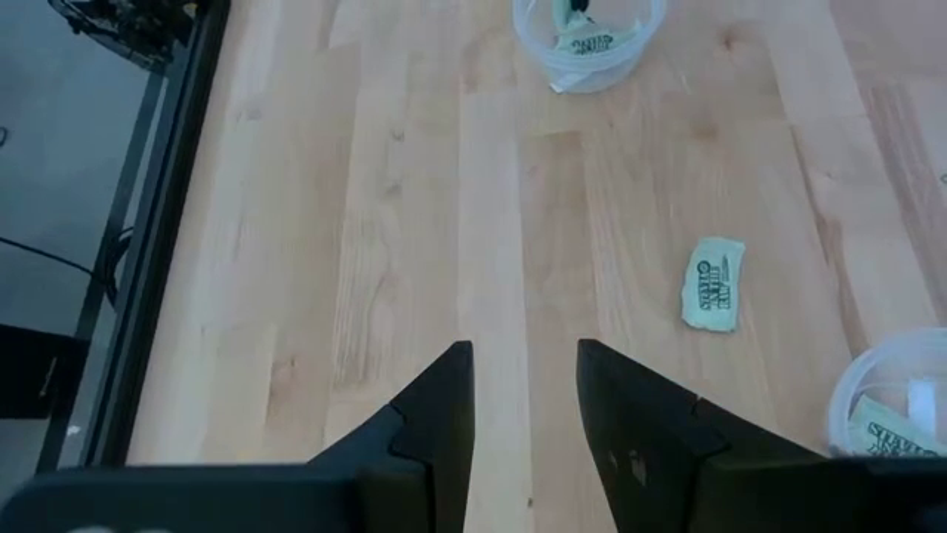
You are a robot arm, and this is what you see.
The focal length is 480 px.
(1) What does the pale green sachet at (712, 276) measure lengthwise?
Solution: around 59 mm
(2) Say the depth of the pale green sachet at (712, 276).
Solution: The pale green sachet at (712, 276) sits about 297 mm away.
